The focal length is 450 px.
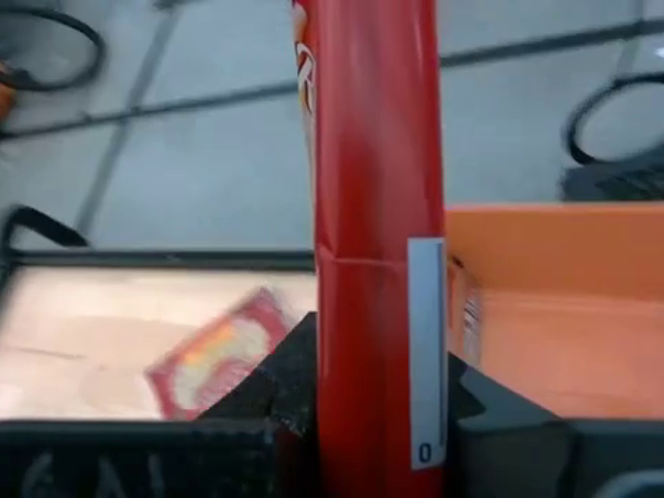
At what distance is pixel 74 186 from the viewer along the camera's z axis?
2075mm

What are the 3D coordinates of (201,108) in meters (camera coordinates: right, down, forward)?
(-0.599, -0.640, 2.000)

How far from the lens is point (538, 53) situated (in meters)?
1.511

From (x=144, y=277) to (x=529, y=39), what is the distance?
1.542m

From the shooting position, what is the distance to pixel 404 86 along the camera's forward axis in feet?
0.206

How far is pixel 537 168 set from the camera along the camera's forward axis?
4.373ft

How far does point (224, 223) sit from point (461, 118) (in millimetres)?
904

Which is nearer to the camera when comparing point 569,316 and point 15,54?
point 569,316

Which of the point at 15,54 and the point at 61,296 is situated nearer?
the point at 61,296

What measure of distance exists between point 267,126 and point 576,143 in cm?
110.9

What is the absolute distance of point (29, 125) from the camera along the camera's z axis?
2.472m

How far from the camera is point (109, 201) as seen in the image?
1.940 m

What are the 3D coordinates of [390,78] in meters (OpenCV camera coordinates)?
(0.008, -0.023, 0.062)

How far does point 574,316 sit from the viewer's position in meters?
0.358

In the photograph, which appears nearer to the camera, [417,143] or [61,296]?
[417,143]

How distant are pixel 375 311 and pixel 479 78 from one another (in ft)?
5.486

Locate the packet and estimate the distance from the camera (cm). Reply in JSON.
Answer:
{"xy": [374, 208], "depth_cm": 6.1}

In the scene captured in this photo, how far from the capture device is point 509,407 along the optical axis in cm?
6.2
